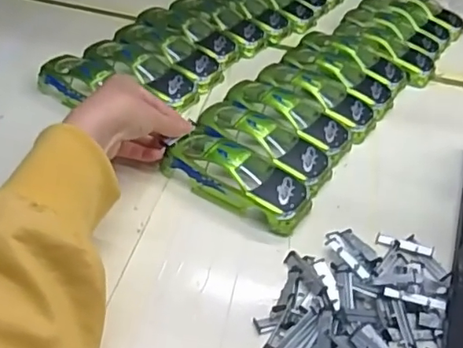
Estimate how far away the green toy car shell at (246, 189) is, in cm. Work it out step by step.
Opposite edges: (170, 145), (307, 214)
Physical size ≈ 12.6 cm
Size in pixels = √((307 − 170)² + (214 − 145)²) = 153 px
Focal length ≈ 540 px
Depth = focal length × physical size / size in pixels = 540 × 12.6 / 153 = 44.5 cm
